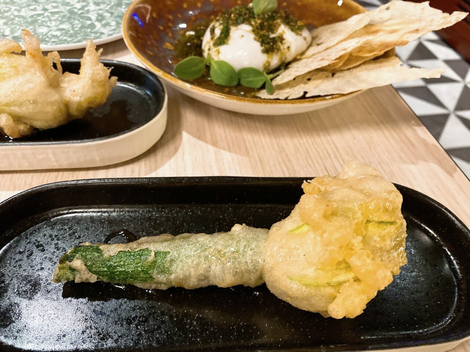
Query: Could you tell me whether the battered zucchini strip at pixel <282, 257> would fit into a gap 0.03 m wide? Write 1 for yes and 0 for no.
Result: 0
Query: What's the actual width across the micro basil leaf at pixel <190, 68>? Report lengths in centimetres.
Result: The micro basil leaf at pixel <190, 68>: about 1.7 cm.
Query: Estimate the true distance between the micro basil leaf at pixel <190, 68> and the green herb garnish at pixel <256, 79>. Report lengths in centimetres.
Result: About 5.0 cm apart.
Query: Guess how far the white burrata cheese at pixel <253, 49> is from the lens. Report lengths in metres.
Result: Looks like 0.372 m.
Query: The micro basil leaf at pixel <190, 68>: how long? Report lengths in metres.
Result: It's 0.024 m long.
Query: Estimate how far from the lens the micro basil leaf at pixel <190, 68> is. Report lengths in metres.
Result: I'd estimate 0.352 m.
